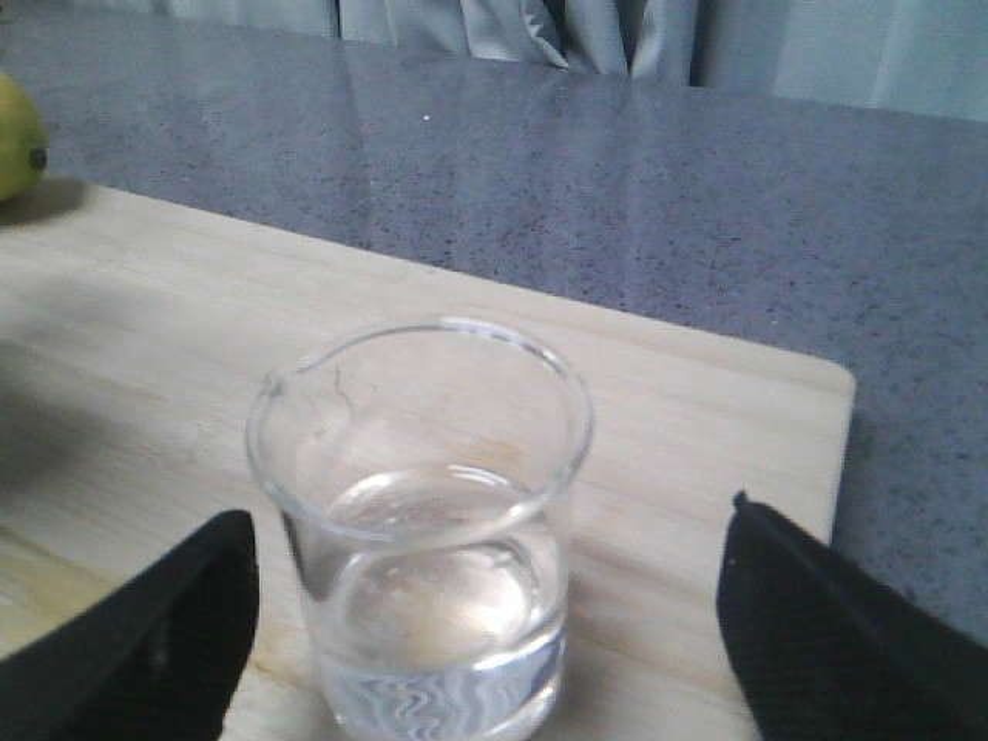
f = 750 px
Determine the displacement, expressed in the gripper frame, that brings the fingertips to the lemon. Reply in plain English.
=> Reaching the lemon means the fingers travel 17.6 centimeters left, 4.9 centimeters up and 20.0 centimeters forward.
